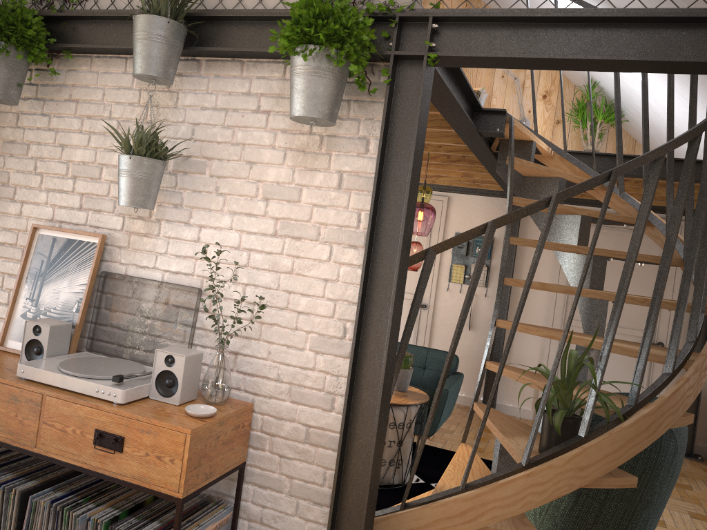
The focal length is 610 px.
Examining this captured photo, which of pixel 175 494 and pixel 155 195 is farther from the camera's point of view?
pixel 155 195

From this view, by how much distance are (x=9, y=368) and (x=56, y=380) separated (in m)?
0.34

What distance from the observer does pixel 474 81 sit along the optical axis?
694 centimetres

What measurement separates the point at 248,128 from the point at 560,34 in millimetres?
1250

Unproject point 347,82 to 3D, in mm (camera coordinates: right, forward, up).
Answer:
(-23, 2394, 613)

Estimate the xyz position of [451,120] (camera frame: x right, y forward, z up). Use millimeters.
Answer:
(515, 3201, 621)

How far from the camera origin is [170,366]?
229 cm

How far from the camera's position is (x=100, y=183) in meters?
2.77

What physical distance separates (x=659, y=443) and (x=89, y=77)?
341 cm

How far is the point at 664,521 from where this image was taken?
14.0ft

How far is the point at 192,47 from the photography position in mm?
2526

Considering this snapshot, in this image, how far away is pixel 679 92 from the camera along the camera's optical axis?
4.36 m

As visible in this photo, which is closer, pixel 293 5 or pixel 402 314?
pixel 293 5

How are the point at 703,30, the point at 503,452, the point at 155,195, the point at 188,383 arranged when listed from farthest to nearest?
the point at 503,452 > the point at 155,195 > the point at 188,383 > the point at 703,30

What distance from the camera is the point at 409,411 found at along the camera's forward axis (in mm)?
4183

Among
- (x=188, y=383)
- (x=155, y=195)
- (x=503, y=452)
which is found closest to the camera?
(x=188, y=383)

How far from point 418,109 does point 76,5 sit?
1.76 metres

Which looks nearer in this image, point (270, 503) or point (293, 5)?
point (293, 5)

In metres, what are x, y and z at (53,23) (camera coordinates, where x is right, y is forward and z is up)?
(-1.40, 2.86, 1.01)

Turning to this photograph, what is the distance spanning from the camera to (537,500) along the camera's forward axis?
2268 millimetres

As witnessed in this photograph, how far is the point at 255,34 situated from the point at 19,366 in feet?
5.22

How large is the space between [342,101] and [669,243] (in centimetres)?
145

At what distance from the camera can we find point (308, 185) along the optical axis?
2429 mm
